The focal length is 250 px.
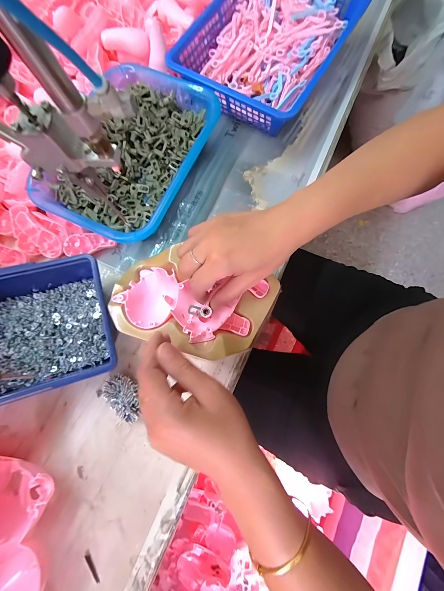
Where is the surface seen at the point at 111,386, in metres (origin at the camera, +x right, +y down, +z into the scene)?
(-0.131, 0.108, 0.291)

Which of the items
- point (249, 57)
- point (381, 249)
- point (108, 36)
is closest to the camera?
point (108, 36)

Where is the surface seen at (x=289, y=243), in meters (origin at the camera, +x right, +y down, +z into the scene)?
(0.063, -0.049, 0.232)

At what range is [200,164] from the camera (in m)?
0.385

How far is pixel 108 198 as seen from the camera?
1.086 ft

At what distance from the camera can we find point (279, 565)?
7.33 inches

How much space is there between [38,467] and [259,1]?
0.727 meters

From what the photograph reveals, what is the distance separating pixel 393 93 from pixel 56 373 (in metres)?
1.272

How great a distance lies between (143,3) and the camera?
16.04 inches

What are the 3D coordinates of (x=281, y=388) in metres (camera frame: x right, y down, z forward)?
(0.104, 0.164, 0.433)

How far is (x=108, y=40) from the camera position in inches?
13.98

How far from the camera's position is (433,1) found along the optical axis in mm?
796

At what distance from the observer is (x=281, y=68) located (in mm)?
392

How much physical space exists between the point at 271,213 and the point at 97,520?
379 millimetres

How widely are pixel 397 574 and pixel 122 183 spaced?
93.8cm

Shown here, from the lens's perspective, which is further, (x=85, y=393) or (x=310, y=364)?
(x=310, y=364)

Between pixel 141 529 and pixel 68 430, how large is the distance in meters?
0.139

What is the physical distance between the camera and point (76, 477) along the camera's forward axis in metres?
0.284

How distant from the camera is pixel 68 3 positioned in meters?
0.354

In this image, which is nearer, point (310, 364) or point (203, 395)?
point (203, 395)

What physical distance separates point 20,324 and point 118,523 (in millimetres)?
257

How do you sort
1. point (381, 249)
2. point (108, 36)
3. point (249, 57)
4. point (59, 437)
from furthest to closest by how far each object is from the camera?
point (381, 249)
point (249, 57)
point (108, 36)
point (59, 437)

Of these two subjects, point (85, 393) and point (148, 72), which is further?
point (148, 72)
